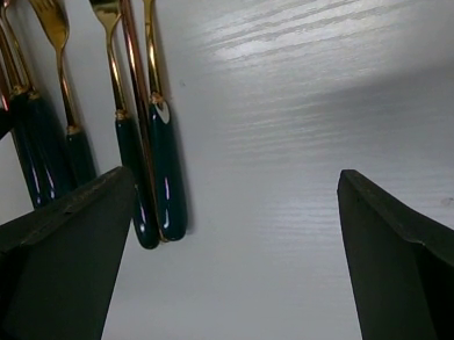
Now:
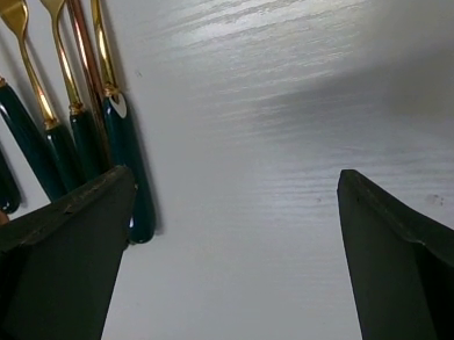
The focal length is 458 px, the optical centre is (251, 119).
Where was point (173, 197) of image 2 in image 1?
[207, 199]
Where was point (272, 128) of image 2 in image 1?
[303, 135]
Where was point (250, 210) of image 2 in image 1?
[278, 212]
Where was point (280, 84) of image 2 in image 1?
[312, 95]
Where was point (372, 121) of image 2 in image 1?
[394, 130]
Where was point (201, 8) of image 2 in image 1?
[244, 27]
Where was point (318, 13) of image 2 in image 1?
[350, 33]
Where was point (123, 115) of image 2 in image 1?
[166, 121]
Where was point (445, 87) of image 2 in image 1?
out of view
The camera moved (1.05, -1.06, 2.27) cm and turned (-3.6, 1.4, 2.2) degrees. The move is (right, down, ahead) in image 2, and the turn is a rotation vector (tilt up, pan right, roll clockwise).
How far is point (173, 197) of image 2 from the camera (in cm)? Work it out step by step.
Same point in image 1: (207, 199)
Lens distortion: small
With the camera's turn undone = (207, 199) rotated by (3.6, -1.4, -2.2) degrees = (199, 172)
Disparity in x = 199 - 173 = 26 px
Pixels from centre = 199 - 251 = -52 px
Depth = (focal length * move right - pixels from centre * move ahead) / disparity = (458 * 1.05 - (-52) * 2.27) / 26 = (480.9 - (-118.04)) / 26 = 598.94 / 26 = 23.0 cm
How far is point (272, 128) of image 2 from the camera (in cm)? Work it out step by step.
Same point in image 1: (303, 135)
Lens distortion: small
With the camera's turn undone = (303, 135) rotated by (3.6, -1.4, -2.2) degrees = (292, 104)
Disparity in y = 104 - 128 = -24 px
Pixels from centre = 104 - 119 = -15 px
Depth = (focal length * move down - pixels from centre * move ahead) / disparity = (458 * (-1.06) - (-15) * 2.27) / (-24) = (-485.48 - (-34.05)) / (-24) = -451.43 / (-24) = 18.8 cm
